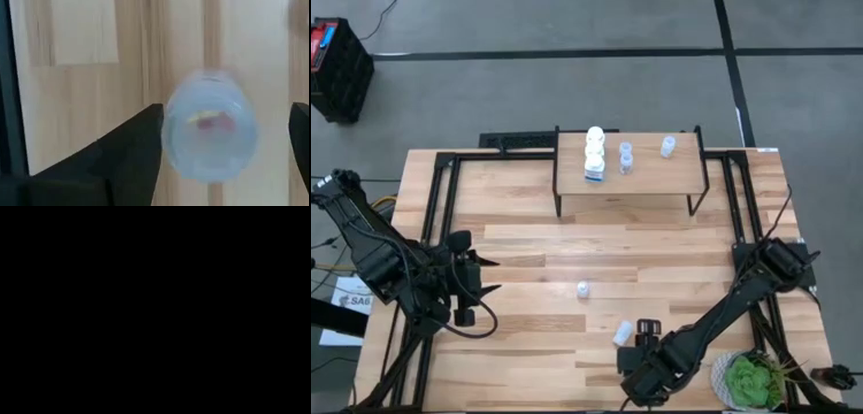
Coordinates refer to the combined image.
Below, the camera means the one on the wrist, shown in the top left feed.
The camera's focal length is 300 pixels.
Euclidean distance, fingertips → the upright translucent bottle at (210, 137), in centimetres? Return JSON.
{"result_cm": 1.3}
